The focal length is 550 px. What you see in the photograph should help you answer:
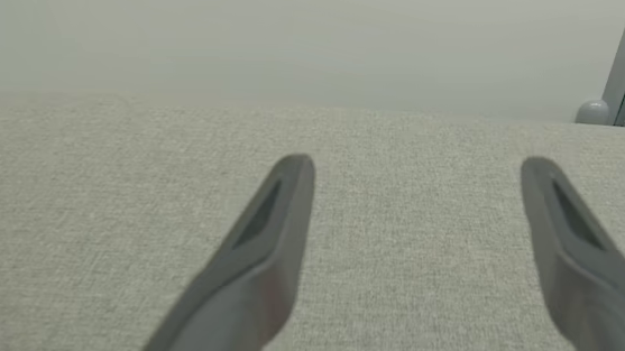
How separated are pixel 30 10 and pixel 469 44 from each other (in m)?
0.522

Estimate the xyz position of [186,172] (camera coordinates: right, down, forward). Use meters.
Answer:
(-0.068, -0.003, 0.332)

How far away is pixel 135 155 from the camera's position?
1.158 feet

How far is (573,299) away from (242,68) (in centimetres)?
66.6

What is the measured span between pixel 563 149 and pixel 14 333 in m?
0.306

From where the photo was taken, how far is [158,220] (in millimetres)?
298

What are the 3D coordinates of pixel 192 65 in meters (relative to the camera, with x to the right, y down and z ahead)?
(-0.145, -0.138, 0.723)

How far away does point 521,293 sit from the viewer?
0.791ft

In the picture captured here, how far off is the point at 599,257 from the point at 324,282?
0.188 meters

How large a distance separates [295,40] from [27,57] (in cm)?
33.8

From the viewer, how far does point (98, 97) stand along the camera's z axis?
428 mm

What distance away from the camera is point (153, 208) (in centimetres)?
30.6

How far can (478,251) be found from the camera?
0.265 metres

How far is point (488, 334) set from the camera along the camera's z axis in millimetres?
225

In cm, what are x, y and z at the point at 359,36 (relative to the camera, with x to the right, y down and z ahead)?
(5.6, -16.8, 65.8)

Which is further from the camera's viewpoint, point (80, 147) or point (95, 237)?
point (80, 147)

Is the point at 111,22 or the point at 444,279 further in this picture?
the point at 111,22

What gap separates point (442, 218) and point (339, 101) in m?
0.441

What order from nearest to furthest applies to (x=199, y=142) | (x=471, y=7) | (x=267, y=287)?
(x=267, y=287) → (x=199, y=142) → (x=471, y=7)

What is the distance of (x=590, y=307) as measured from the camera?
0.230 ft

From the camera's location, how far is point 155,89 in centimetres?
75.0

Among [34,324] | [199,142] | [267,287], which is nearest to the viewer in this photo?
[267,287]

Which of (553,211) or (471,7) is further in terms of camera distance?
(471,7)
